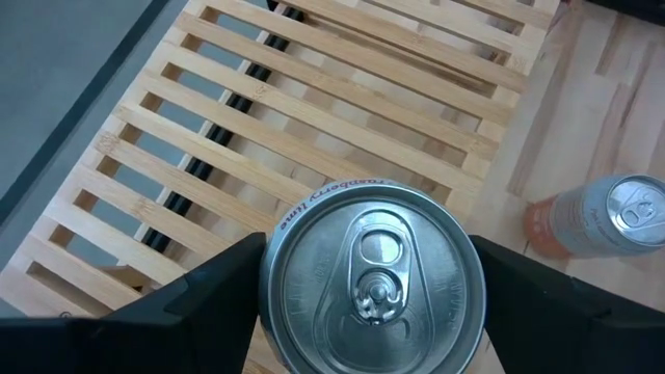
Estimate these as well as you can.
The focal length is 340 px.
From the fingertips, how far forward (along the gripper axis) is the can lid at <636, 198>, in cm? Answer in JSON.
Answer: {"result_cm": 13.7}
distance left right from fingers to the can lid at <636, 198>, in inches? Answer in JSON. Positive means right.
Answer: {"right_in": 8.5}
